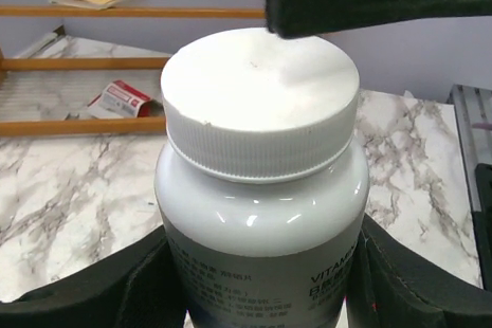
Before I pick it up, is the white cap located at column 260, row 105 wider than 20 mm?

Yes.

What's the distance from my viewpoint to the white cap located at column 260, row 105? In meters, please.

That's 0.073 m.

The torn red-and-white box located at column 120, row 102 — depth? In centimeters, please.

About 55.5 cm.

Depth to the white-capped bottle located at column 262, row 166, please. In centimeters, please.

Around 7.3 cm.

